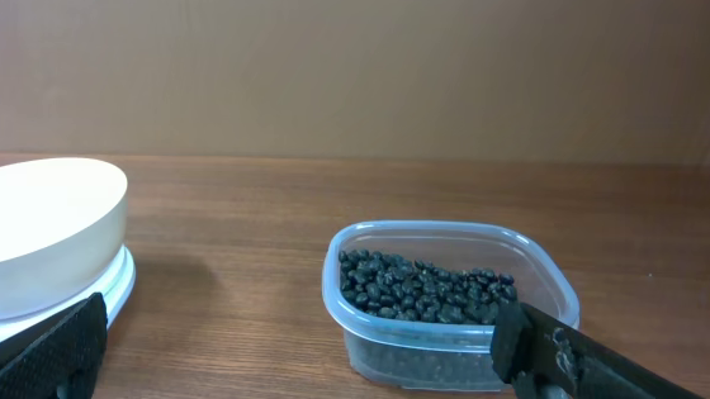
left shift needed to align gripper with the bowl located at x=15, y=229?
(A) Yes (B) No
A
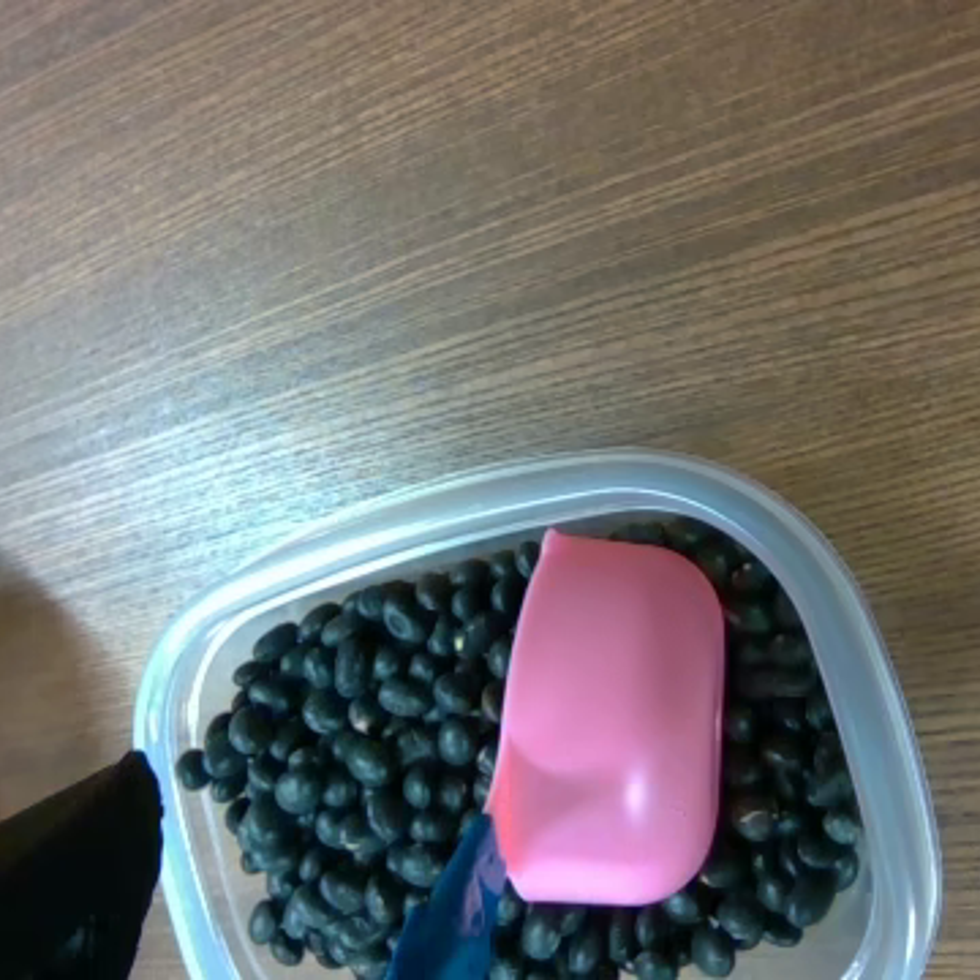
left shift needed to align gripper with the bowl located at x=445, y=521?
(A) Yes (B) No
A
